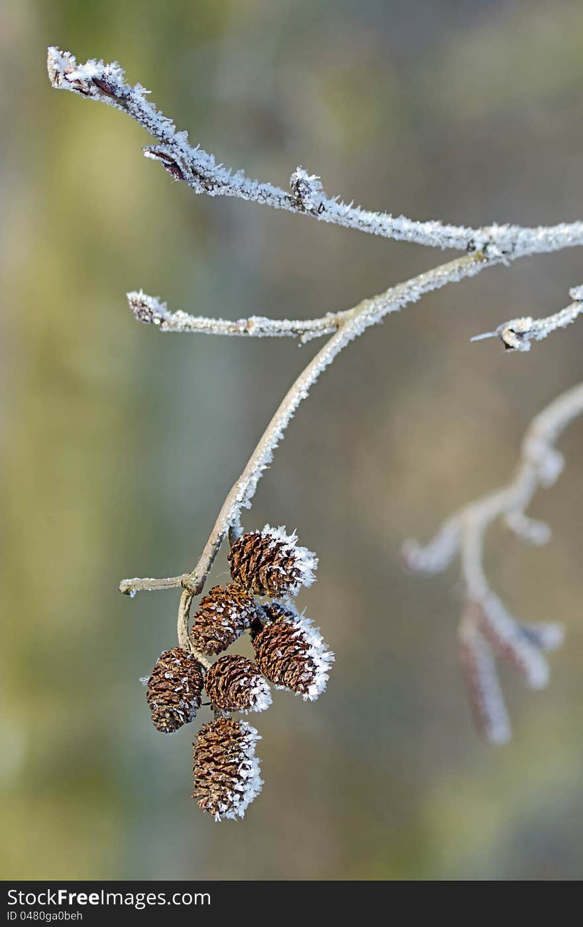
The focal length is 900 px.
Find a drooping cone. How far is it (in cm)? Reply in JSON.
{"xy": [226, 768], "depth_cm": 14.0}
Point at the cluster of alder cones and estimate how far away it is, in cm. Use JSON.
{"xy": [236, 672], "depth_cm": 14.0}
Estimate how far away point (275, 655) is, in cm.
13.9
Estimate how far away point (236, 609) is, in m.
0.145
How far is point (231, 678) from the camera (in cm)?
13.9
